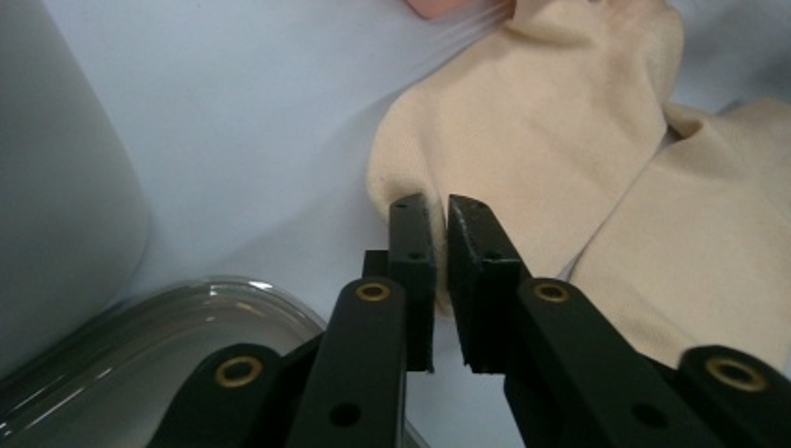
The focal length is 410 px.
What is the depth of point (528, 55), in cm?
16.6
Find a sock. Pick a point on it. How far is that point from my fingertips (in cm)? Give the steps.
Where the fingertips would meet: at (431, 231), depth ≈ 11.2 cm
Sock: at (525, 131), depth ≈ 14.8 cm
Forward = object depth - fingertip depth = 14.8 - 11.2 = 3.6 cm
Right of the fingertips ≈ 3.8 cm
Down from the fingertips ≈ -3.6 cm
Straight-line distance = √(forward² + right² + down²) = √(3.6² + 3.8² + (-3.6)²) = 6.4 cm
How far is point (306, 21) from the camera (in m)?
0.150
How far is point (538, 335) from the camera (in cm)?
6.3
